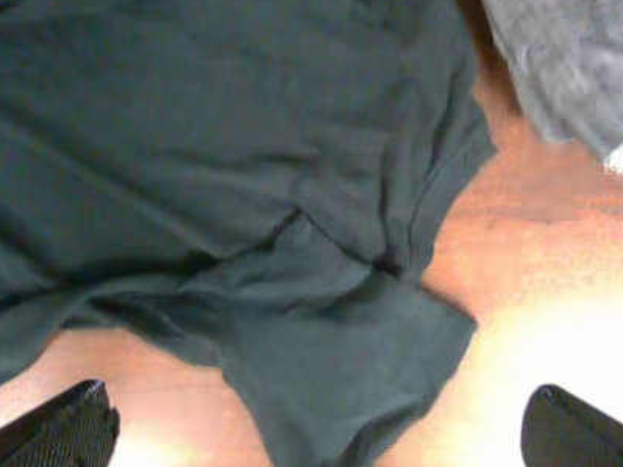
From the camera's view, is the sleeve near 353,366 to the left of my hand?
[A] No
[B] Yes
A
Say the robot moves its gripper 7 in forward in the direction it's pointing. Would the fingertips end up short of where they'd be level with the sleeve near 353,366?
[A] Yes
[B] No
A
